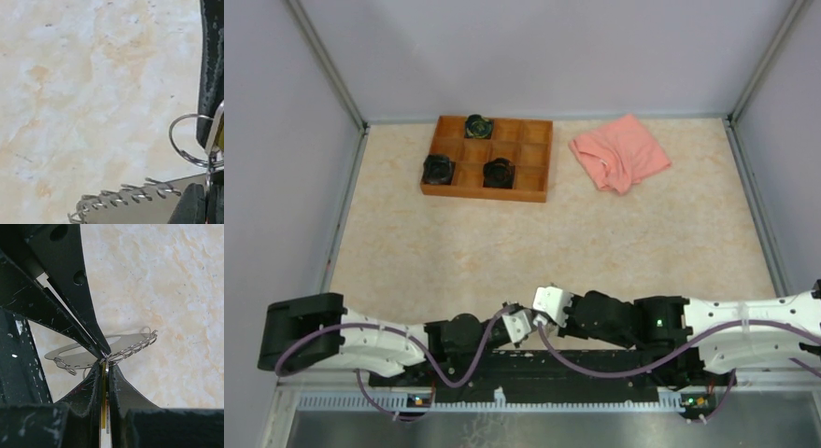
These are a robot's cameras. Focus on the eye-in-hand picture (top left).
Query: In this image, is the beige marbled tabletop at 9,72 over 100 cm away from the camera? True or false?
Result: False.
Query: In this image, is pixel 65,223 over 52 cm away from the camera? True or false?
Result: False.
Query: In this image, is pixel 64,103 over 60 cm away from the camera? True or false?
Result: False.
